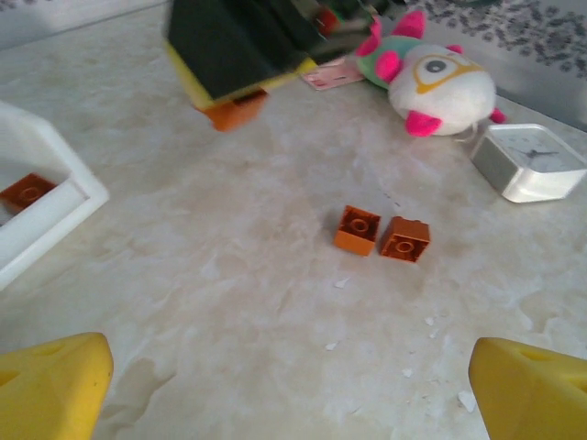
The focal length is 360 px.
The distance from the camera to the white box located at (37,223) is 23.5 cm.
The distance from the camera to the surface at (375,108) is 46.1 cm.
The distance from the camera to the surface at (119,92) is 40.9 cm.
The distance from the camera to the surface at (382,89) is 49.5 cm.
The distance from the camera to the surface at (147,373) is 22.4 cm.
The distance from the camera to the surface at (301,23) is 12.9 cm.
